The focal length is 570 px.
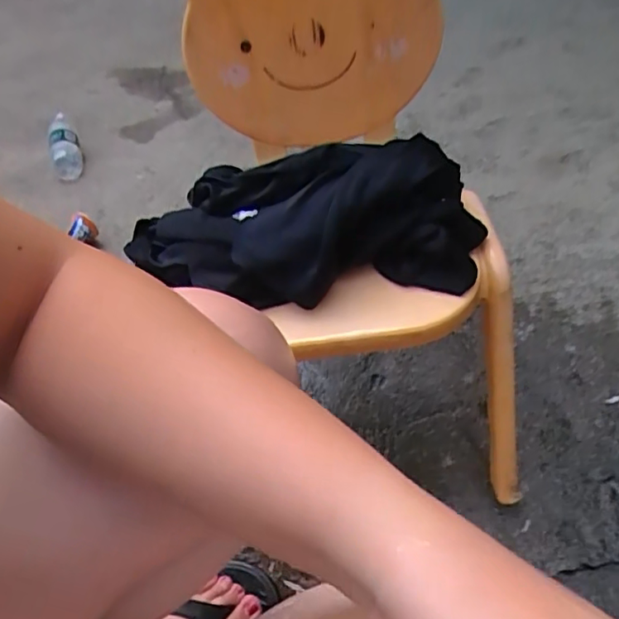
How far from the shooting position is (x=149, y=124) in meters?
1.220

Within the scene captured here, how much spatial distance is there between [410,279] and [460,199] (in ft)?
0.294

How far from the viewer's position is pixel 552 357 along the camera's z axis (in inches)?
30.94

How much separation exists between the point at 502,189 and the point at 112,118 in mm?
856

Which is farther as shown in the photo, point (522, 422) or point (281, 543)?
point (522, 422)

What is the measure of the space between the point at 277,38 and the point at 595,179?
1.901ft

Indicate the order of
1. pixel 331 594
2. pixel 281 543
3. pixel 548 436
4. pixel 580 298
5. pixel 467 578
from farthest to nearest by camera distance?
pixel 580 298, pixel 548 436, pixel 331 594, pixel 281 543, pixel 467 578

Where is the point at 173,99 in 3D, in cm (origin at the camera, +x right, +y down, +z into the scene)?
(-31.5, -48.6, 130.9)

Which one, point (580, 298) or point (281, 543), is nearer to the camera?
point (281, 543)

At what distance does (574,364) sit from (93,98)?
3.745 feet

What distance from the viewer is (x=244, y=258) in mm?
515

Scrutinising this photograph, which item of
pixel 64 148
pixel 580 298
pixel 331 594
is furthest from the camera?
pixel 64 148

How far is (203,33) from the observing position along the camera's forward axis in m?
0.579

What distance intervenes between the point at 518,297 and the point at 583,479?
281mm

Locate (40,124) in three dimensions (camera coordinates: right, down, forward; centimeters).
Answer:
(-65.2, -44.8, 136.8)

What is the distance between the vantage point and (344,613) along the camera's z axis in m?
0.521

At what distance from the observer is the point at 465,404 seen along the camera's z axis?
788 mm

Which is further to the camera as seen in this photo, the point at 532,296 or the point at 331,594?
the point at 532,296

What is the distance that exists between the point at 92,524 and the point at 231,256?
284 millimetres

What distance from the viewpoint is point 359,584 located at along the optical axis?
19.0 centimetres

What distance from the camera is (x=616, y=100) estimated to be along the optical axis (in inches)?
39.52

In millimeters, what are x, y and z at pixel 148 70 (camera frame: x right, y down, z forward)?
(-398, -590, 1396)

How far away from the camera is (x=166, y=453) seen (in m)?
0.239
